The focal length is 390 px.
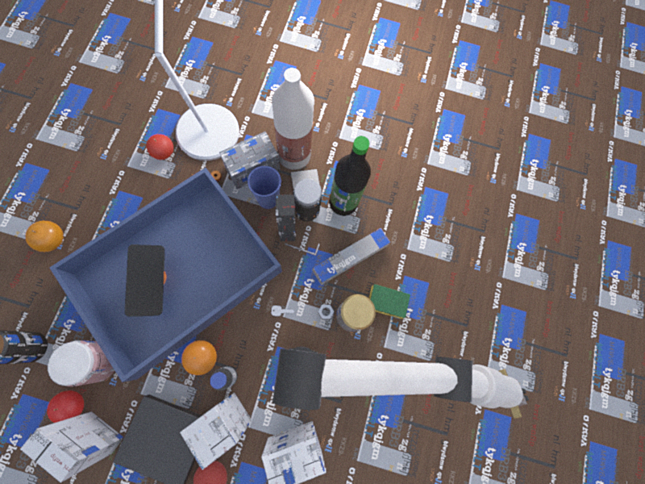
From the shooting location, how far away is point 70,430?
722 mm

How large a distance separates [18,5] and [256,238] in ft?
3.29

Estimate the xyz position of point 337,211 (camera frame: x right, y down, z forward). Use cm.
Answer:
(3.8, -7.6, 97.1)

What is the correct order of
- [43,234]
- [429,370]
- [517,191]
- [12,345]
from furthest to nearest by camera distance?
[517,191] → [43,234] → [12,345] → [429,370]

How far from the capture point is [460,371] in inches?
24.74

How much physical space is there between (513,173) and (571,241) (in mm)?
232

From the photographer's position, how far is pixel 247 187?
39.14 inches

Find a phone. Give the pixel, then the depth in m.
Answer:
[144, 281], 0.844 m

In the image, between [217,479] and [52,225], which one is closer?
[217,479]

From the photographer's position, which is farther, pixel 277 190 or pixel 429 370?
pixel 277 190

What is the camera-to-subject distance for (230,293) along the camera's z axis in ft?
3.01

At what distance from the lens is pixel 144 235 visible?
0.94 metres

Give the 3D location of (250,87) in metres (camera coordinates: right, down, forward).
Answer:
(-0.201, -0.429, 1.072)

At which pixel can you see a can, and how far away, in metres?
(355,313), 0.816 metres

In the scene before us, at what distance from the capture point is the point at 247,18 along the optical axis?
3.719 ft

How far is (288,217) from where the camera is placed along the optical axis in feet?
2.58

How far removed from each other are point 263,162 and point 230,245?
0.22 m

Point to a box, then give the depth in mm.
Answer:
(72, 444), 685 mm

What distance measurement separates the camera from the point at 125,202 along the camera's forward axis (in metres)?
0.96

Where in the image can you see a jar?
(307, 199)

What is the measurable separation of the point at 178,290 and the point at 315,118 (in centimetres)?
57.4
